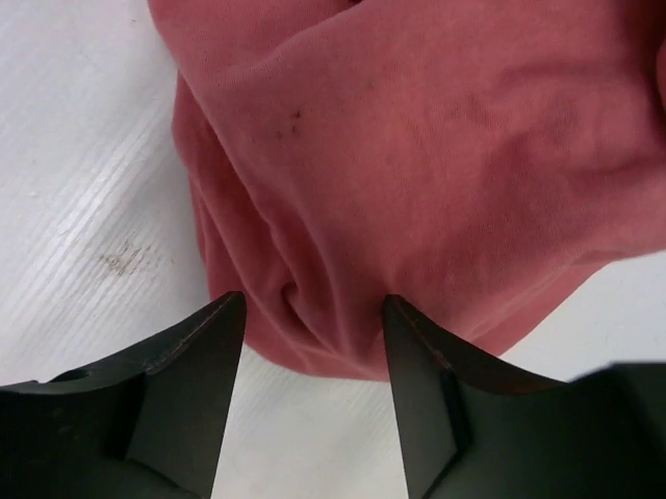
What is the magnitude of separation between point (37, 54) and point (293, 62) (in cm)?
9.7

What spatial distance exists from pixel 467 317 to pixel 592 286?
0.15 metres

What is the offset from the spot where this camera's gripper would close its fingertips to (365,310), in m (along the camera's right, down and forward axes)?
(0.019, 0.003, -0.001)

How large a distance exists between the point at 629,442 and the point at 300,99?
12.3cm

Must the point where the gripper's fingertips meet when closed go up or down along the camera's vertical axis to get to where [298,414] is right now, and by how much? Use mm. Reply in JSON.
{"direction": "down", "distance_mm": 67}

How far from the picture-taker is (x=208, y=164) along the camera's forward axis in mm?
144

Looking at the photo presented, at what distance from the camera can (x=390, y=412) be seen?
23.1cm

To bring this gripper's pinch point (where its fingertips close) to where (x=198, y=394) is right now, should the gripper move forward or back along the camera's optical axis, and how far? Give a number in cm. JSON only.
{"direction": "back", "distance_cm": 5.1}

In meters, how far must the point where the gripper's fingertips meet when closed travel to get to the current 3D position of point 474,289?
0.06

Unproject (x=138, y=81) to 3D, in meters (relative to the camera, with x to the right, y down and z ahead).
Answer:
(-0.074, -0.068, 0.158)

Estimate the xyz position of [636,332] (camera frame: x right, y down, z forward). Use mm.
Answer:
(214, 53, 280)

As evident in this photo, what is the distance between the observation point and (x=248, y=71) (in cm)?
13.1

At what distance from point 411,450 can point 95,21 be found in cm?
18.1

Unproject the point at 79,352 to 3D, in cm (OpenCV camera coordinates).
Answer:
(-10.8, 4.2, 17.4)

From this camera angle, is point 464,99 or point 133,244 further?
point 133,244

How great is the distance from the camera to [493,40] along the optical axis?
14.8cm

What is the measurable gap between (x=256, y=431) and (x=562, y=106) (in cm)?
20.7

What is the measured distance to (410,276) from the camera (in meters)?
0.15

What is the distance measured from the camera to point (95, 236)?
166 millimetres

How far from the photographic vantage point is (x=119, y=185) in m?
0.16

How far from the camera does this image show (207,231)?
158 mm

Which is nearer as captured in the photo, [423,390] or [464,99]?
[423,390]

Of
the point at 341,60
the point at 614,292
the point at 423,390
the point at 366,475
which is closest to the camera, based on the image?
the point at 423,390

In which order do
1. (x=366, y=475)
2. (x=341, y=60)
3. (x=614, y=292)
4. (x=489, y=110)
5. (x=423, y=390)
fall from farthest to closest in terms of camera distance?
(x=614, y=292), (x=366, y=475), (x=489, y=110), (x=341, y=60), (x=423, y=390)

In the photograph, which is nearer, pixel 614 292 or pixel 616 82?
pixel 616 82

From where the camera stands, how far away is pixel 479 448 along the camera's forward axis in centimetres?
6.1

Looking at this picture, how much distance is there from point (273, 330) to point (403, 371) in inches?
2.84
